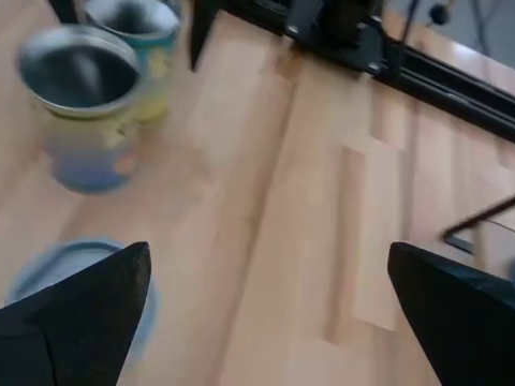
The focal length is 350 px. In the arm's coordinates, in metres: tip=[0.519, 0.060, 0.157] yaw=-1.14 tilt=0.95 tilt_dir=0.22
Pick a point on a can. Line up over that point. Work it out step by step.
Can: pixel (78, 64)
Where the gripper would land: (192, 338)
Gap right in the picture ≈ -0.095 m
Gap up in the picture ≈ 0.133 m
Picture right, in the arm's axes = (cos(yaw), sin(yaw)) = (cos(-1.14), sin(-1.14)) = (0.418, -0.909)
Picture up, in the arm's axes = (-sin(yaw), cos(yaw)) = (0.909, 0.418)
Move = gap right * picture right + gap up * picture up = -0.095 * (0.418, -0.909) + 0.133 * (0.909, 0.418) = (0.081, 0.142) m
Target = tip + move = (0.519, 0.060) + (0.081, 0.142) = (0.600, 0.202) m
Length of the move = sqrt(0.081^2 + 0.142^2) = 0.163 m
Lined up to begin with (within 0.02 m)? 0.163 >= 0.02, so no
